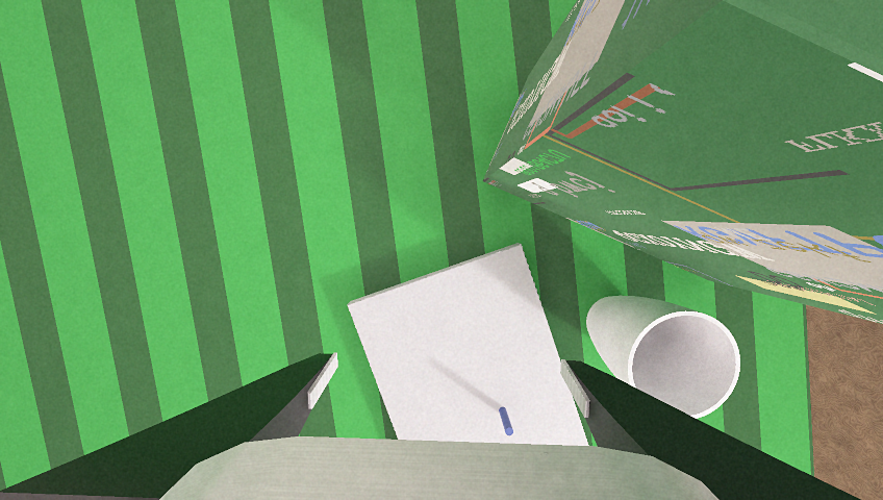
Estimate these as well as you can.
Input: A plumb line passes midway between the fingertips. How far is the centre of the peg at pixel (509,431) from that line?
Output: 9.5 centimeters.
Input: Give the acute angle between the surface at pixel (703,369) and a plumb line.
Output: 2°.
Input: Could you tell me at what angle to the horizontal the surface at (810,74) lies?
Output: 90°.
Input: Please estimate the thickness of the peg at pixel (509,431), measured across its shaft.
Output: 0.5 centimeters.
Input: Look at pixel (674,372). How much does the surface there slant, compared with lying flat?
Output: 85°.
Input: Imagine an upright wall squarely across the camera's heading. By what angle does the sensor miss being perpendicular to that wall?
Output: 5°.
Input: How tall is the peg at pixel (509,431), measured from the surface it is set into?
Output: 2.7 centimeters.
